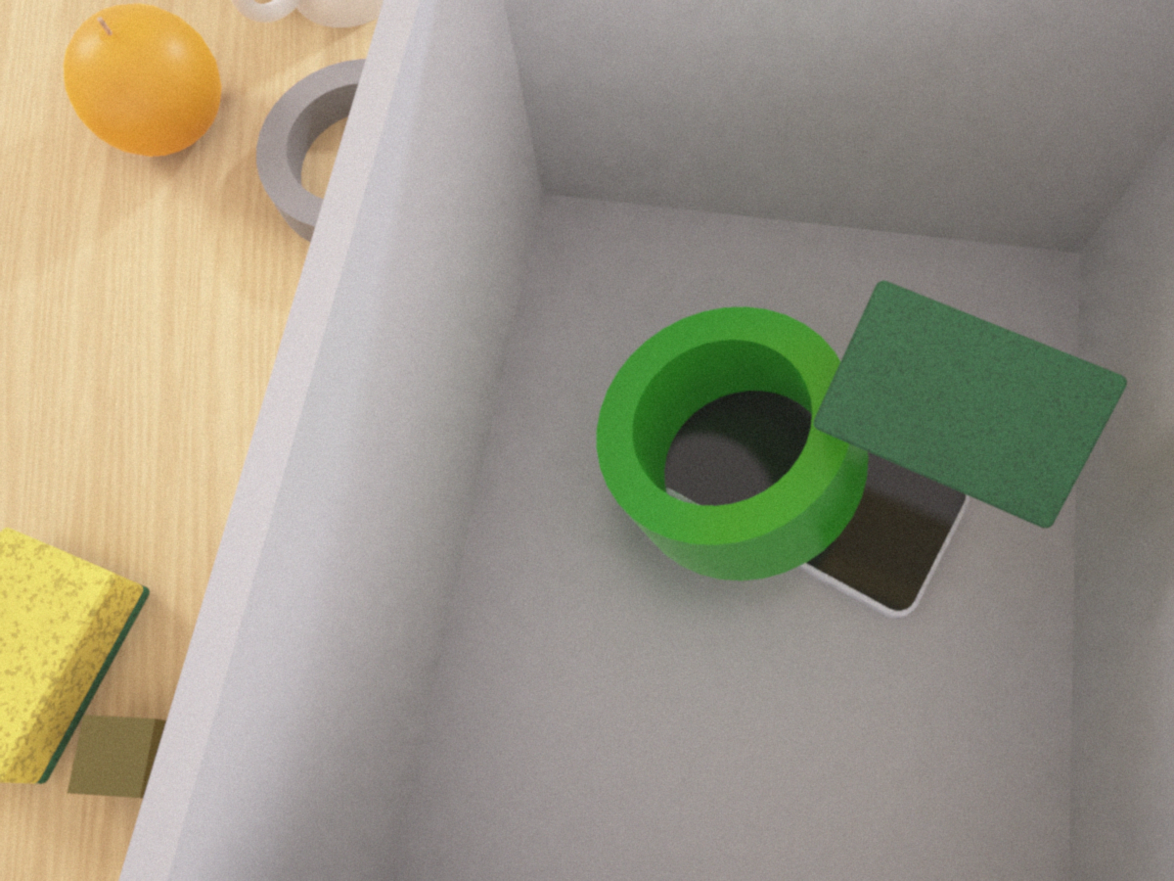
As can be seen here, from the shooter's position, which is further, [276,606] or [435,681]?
[435,681]

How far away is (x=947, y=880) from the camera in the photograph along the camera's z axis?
0.416 m

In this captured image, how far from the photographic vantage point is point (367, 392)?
31.9cm

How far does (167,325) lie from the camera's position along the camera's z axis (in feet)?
1.758

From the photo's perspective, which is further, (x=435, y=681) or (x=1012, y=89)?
(x=435, y=681)

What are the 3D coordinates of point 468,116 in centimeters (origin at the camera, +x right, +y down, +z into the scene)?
(-4.5, -12.4, 38.6)

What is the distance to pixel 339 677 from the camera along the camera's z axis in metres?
0.331

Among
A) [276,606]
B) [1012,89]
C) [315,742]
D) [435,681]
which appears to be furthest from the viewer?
[435,681]

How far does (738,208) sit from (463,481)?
0.204 meters

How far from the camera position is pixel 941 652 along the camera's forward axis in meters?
0.447

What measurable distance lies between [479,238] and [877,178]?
0.639 feet

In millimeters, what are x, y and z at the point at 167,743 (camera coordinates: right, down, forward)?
(-101, 73, 244)

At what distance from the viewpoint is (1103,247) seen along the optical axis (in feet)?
1.564

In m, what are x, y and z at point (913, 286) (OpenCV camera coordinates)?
(0.165, -0.078, 0.509)

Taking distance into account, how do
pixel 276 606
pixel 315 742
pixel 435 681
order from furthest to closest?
1. pixel 435 681
2. pixel 315 742
3. pixel 276 606

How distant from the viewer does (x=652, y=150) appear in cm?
49.0

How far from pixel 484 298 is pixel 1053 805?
32.5 cm

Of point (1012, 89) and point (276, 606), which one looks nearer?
point (276, 606)

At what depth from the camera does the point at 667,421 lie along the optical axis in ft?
1.526

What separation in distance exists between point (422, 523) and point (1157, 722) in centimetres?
27.9

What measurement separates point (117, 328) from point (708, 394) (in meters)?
0.316

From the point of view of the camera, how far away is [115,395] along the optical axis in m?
0.524

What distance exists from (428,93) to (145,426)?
0.893 ft
